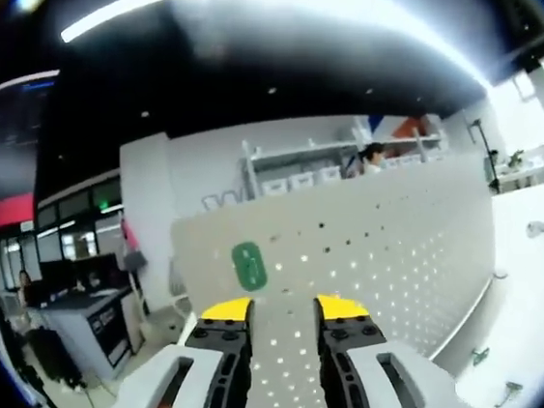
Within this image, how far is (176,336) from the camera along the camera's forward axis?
156.3 cm

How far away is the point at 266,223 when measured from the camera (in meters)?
0.186

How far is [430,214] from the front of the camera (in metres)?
0.239

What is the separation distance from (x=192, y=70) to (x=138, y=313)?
2.750 meters

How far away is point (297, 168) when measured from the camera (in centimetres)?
288.7

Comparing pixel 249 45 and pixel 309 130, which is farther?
pixel 309 130

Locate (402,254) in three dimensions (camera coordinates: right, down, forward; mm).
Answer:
(165, 65, 217)

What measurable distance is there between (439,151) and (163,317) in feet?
17.801

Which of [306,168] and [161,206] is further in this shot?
[306,168]

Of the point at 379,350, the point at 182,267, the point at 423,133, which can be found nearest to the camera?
the point at 379,350

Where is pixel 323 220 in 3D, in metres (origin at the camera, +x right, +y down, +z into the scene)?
(0.050, 0.017, 0.198)

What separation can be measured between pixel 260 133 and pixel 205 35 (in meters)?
1.737

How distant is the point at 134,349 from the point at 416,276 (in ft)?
8.567

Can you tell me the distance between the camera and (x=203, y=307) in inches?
6.46

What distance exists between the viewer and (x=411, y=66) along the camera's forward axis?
6.428 ft

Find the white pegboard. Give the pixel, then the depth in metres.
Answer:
[403,256], 0.218 metres

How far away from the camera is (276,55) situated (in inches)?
67.39

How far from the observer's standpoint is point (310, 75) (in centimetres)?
211.9

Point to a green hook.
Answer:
[479, 357]
